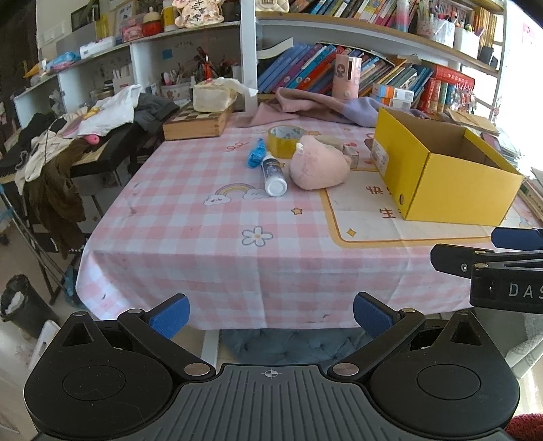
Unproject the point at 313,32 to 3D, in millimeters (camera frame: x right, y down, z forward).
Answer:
(156, -771, 733)

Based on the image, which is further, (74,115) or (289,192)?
(74,115)

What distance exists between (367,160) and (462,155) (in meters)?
0.255

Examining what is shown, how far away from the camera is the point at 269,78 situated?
739 mm

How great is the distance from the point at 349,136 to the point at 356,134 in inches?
1.18

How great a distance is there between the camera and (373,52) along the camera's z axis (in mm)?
650

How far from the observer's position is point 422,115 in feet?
2.172

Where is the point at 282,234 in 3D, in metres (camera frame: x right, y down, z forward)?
(0.012, 0.000, 0.336)

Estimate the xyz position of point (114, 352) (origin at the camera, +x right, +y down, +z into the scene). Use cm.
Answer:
(-4.8, 3.6, 6.0)

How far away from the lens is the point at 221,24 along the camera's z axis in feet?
1.894

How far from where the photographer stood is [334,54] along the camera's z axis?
669 mm

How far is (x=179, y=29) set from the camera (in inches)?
22.34

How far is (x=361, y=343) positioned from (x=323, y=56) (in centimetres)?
105.4

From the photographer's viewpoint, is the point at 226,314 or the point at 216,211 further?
the point at 226,314

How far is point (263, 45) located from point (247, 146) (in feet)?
2.016

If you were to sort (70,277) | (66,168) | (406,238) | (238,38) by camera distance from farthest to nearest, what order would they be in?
(70,277) → (238,38) → (66,168) → (406,238)

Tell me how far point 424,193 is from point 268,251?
0.241 meters

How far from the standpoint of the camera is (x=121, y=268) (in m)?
0.336

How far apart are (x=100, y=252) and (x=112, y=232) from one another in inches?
1.47

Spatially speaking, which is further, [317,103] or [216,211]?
[317,103]

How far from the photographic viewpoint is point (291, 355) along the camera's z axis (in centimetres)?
86.0

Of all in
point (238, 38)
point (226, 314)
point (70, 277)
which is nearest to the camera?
point (226, 314)

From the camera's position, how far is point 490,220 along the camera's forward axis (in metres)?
0.344
